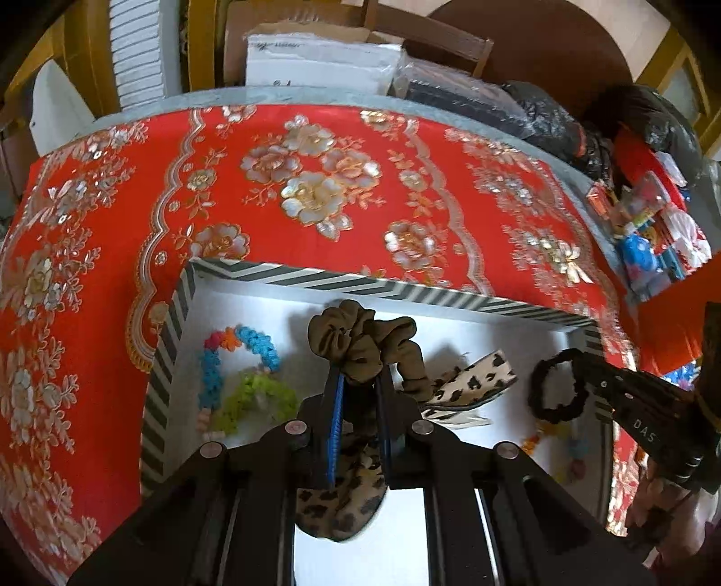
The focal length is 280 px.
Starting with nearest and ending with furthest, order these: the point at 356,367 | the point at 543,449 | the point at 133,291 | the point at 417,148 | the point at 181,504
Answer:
1. the point at 181,504
2. the point at 356,367
3. the point at 133,291
4. the point at 543,449
5. the point at 417,148

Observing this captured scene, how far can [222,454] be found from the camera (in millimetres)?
65

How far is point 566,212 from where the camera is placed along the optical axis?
342mm

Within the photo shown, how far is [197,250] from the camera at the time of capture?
0.561 ft

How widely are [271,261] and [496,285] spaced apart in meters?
0.186

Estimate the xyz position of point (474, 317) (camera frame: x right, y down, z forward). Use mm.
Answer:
(81, 10, 187)

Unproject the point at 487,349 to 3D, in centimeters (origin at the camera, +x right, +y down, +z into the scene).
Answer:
(9.4, 3.4, 19.0)

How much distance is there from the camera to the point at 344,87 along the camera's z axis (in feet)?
1.232

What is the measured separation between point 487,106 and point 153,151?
56.2 cm

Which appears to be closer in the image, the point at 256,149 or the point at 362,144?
the point at 256,149

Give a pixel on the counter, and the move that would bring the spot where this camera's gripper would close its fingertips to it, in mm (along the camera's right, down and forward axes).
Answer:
(253, 97), offset (-142, -305, 139)

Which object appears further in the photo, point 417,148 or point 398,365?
point 417,148

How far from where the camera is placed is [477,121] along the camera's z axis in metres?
0.426

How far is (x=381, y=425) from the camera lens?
0.087 meters

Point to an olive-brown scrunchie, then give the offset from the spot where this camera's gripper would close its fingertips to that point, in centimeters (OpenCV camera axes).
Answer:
(355, 338), offset (-0.2, -1.9, -0.8)

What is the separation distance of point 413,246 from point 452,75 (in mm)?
541

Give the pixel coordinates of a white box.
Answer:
[315, 62]

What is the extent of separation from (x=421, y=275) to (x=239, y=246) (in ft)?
0.447

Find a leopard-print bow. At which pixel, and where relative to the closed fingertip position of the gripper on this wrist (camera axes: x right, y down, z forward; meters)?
(473, 383), offset (0.061, 0.009, 0.007)

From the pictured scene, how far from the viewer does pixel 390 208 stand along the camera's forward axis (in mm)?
230

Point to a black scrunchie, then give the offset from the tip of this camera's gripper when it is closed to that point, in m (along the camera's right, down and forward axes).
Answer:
[559, 387], offset (0.178, 0.041, 0.063)

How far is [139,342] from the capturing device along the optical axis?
0.135m
